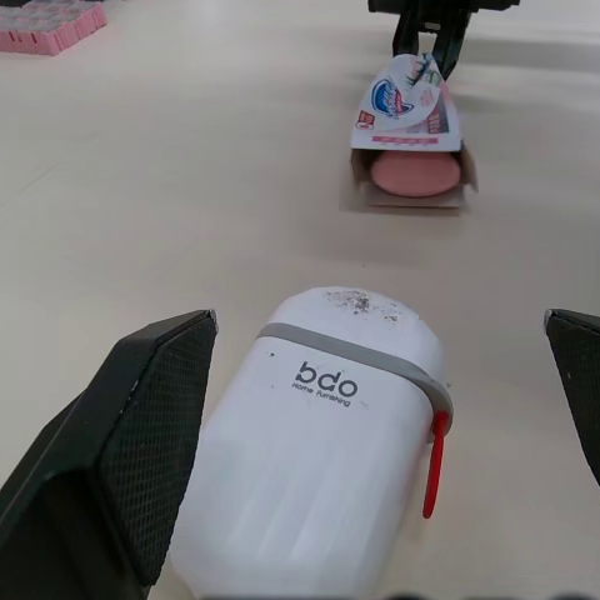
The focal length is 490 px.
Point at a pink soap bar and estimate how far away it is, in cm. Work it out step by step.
Location: (414, 173)
Endpoints: (370, 174), (460, 174)
Size in the image = 460 - 370 = 90 px
Actual size ~ 4.8 cm
Depth = focal length * actual size / size in the image = 490 * 4.8 / 90 = 26.1 cm
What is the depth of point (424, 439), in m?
0.145
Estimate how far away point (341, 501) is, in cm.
12.4
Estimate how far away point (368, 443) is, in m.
0.134
